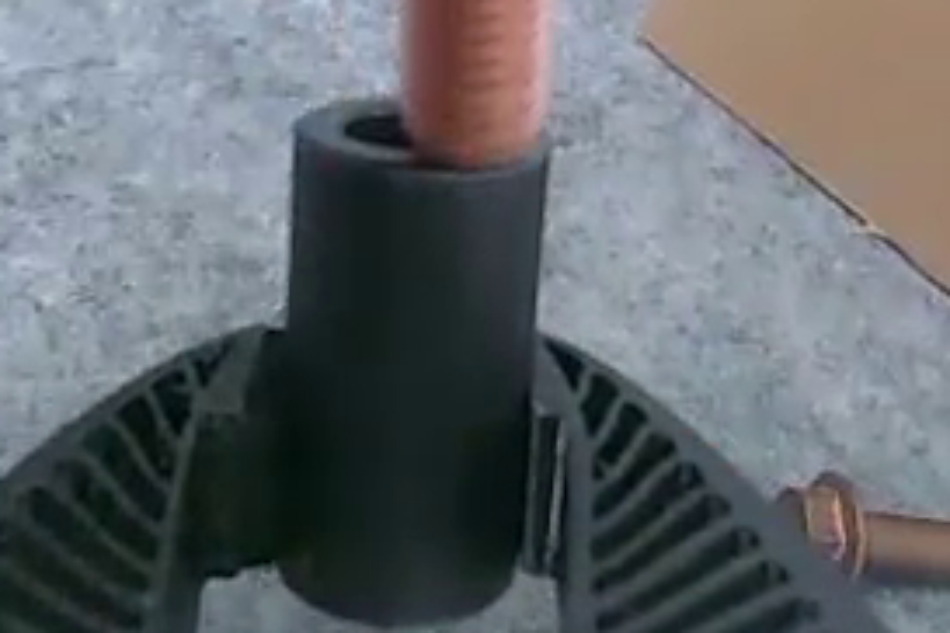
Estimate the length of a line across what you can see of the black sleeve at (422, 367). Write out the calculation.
Actual size ~ 2.1 cm
Edge pixels: (268, 350), (531, 379)
Size in pixels = sqrt((531 - 268)**2 + (379 - 350)**2) = 265 px
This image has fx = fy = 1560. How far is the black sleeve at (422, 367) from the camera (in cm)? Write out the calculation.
Depth = focal length * actual size / size in pixels = 1560 * 2.1 / 265 = 12.4 cm
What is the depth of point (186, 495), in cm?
10.7
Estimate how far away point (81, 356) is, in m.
0.265
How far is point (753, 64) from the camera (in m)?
0.324
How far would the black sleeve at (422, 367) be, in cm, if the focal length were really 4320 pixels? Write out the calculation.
Depth = focal length * actual size / size in pixels = 4320 * 2.1 / 265 = 34.2 cm
